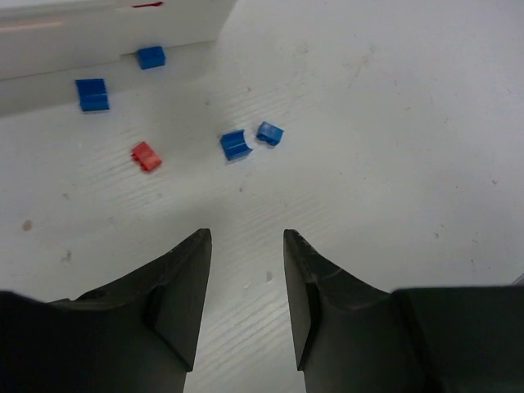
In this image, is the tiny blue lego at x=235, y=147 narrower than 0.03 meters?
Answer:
yes
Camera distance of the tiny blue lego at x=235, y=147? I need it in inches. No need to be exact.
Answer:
8 inches
